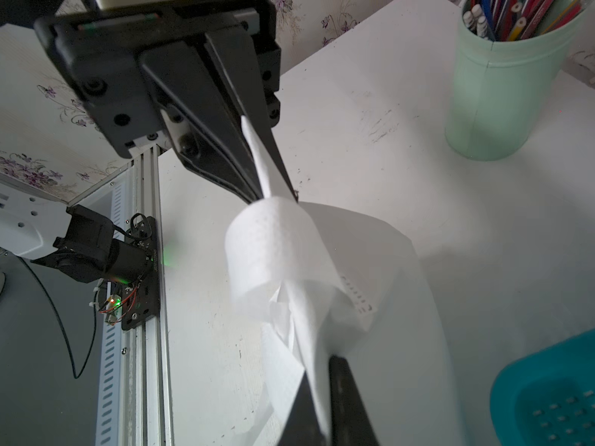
- For alignment with the blue basket seen at (592, 396), is a rightward move of the end effector required?
= Yep
- How far away from the viewer does the blue basket seen at (592, 396) sit, in millimeters? Digits only.
= 231
- Tell me the along-axis distance from the gripper's tips to the pencil cup seen at (506, 73). I need it in millimeters. Digits only.
= 220
- The pencil cup seen at (506, 73) sideways from the fingers: how far, in millimeters? Digits only. Count left as positive.
= -174
- Compute the up-down displacement of the pencil cup seen at (506, 73) from the gripper's pointing axis in the gripper's frame. I need it in millimeters. Digits only. Positive means down.
= -101
